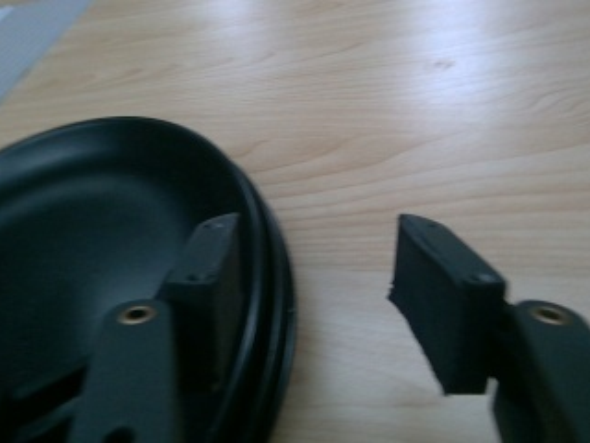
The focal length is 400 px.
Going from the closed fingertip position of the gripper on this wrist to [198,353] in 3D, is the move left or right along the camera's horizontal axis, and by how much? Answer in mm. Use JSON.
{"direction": "left", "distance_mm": 24}

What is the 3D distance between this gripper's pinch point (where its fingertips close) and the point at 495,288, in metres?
0.051

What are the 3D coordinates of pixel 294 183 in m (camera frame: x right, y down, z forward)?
(-0.001, -0.020, 0.216)

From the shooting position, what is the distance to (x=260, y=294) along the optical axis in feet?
0.390

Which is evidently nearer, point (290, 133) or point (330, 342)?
point (330, 342)

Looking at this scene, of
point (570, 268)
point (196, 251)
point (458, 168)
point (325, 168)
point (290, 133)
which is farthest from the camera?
point (290, 133)

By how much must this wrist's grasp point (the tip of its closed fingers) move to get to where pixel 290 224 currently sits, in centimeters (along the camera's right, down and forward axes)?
(-0.8, -0.5, 8.8)

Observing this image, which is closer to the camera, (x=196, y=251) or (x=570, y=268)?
(x=196, y=251)

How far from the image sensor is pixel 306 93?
26.1 cm

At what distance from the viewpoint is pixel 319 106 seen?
250 mm

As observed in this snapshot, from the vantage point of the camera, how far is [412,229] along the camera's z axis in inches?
3.66

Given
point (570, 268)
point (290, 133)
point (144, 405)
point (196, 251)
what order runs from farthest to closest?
point (290, 133)
point (570, 268)
point (196, 251)
point (144, 405)

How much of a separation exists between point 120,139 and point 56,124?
0.144 m

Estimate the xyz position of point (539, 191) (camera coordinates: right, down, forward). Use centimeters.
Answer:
(10.8, -1.3, 17.9)

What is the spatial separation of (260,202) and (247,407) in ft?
0.278

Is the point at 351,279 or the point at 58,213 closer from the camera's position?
the point at 351,279

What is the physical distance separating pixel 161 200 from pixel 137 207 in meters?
0.015

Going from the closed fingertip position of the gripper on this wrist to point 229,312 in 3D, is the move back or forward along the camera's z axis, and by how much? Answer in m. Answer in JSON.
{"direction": "back", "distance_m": 0.029}

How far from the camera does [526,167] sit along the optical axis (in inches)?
7.42

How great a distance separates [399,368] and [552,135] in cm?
13.7

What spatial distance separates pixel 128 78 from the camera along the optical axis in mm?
331

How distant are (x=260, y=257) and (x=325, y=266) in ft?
0.189

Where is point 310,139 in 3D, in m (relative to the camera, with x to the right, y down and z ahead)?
(0.009, -0.048, 0.234)

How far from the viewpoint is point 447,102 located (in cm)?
22.6

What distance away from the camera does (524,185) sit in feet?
0.600

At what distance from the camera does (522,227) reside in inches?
6.73

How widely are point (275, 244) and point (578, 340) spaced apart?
0.098m
